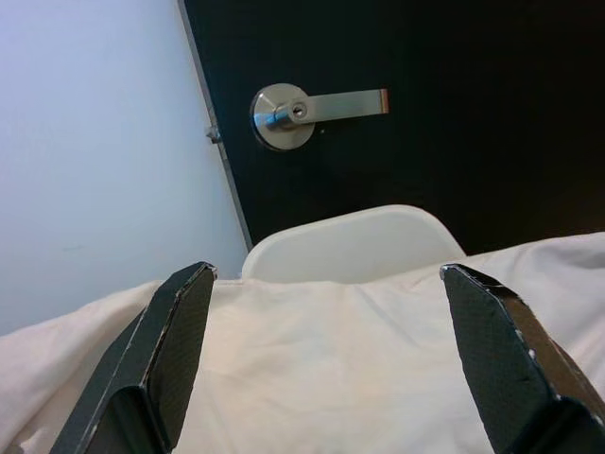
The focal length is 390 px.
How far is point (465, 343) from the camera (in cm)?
9.7
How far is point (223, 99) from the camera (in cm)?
40.3
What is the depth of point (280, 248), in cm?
40.6
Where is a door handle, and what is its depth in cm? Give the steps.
Position in the image: (286, 113)
Endpoints: (252, 120), (387, 106)
Size in the image = sqrt((387 - 252)^2 + (120 - 106)^2) = 136 px
Real size: about 14.9 cm
Distance = focal length * real size / size in the image = 390 * 14.9 / 136 = 42.7 cm
